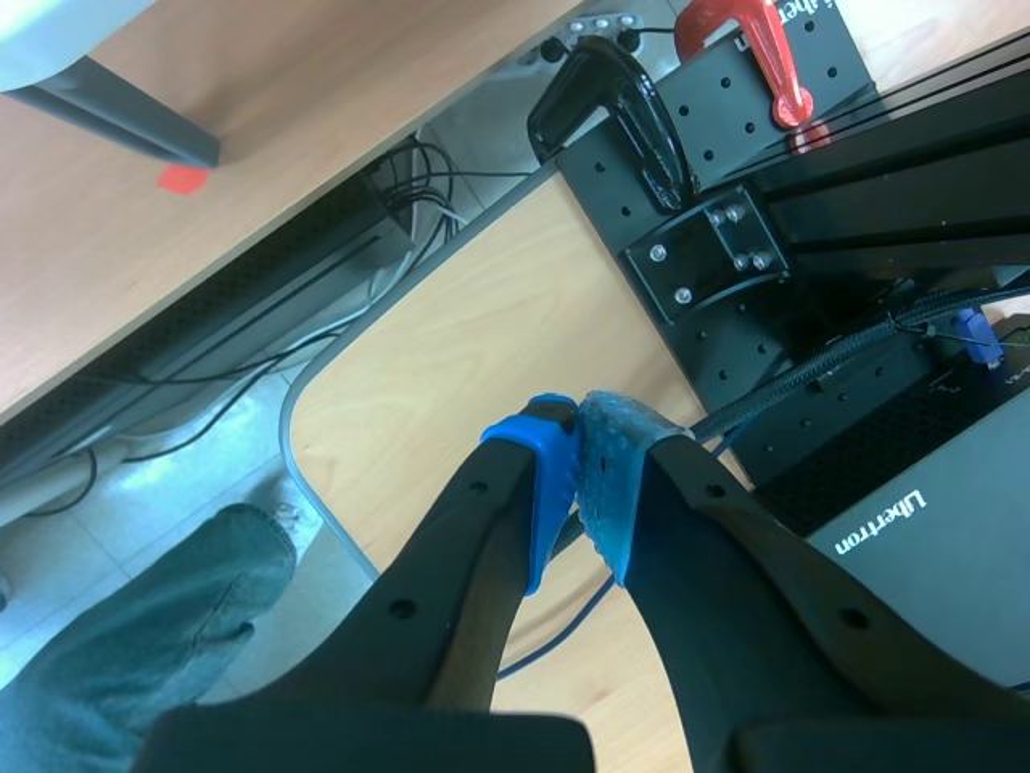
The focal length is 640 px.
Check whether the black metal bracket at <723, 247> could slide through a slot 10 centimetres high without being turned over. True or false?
True

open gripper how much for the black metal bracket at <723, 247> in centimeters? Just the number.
5.5

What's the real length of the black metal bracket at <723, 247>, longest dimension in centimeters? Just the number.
8.0

